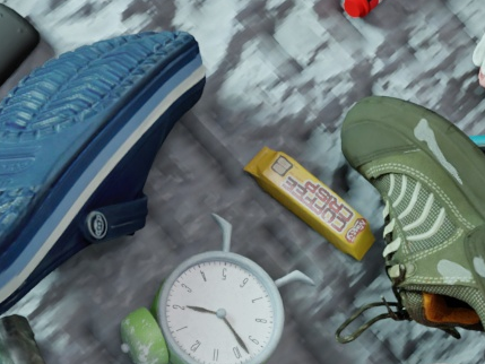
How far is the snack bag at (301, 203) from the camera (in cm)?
69.5
